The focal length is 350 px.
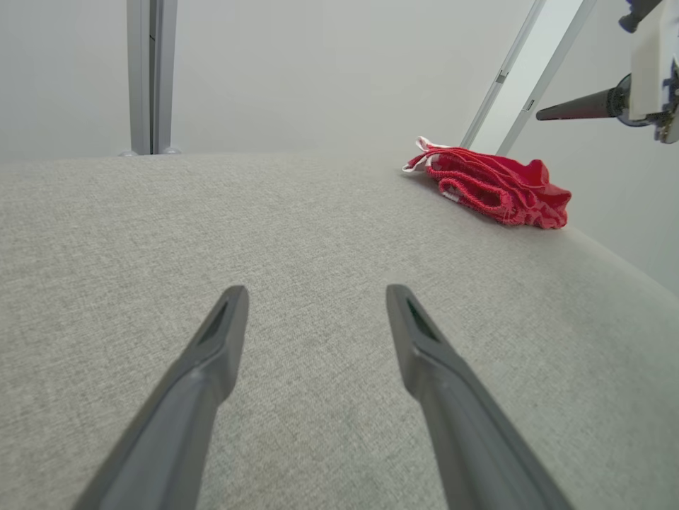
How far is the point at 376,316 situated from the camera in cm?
19.5

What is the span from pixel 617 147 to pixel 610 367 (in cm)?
90.2

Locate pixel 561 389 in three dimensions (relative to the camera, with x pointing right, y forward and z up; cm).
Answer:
(12.5, 20.3, -7.6)

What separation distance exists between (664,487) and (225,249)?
0.266m

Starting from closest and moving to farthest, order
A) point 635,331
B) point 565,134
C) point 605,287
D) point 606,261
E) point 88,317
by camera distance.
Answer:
point 88,317 < point 635,331 < point 605,287 < point 606,261 < point 565,134

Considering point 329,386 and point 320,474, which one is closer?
point 320,474

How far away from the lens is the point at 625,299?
1.117ft

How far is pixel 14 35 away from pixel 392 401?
1.799ft

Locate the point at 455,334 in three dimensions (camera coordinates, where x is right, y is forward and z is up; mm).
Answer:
(66, 205, -46)

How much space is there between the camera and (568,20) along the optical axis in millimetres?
911

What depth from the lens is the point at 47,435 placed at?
0.104m

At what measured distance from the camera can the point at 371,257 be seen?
24.0cm

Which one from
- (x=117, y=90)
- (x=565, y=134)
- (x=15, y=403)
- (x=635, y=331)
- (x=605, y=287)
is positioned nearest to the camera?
(x=15, y=403)

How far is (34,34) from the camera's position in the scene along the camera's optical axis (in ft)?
1.228

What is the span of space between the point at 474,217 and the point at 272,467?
0.312 meters

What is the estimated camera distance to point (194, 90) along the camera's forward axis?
1.803ft

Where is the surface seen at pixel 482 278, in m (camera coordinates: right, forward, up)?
(0.105, 0.265, -0.018)

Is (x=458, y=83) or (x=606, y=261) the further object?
(x=458, y=83)

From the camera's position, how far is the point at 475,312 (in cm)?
22.9

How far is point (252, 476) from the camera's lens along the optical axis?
115mm

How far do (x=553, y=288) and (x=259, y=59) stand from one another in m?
0.563

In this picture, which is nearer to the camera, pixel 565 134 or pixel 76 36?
pixel 76 36

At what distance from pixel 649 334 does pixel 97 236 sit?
420mm
